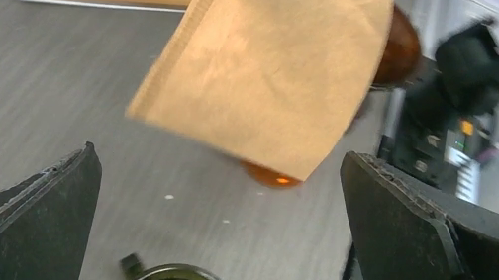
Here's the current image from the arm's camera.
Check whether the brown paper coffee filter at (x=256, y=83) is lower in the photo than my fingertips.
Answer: No.
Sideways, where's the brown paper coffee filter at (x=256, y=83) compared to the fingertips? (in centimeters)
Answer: Something like 1.3 centimeters right.
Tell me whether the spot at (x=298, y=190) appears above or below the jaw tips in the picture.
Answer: The spot at (x=298, y=190) appears below the jaw tips in the picture.
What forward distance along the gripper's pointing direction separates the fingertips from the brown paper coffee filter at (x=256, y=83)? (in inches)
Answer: The brown paper coffee filter at (x=256, y=83) is 1.4 inches ahead.
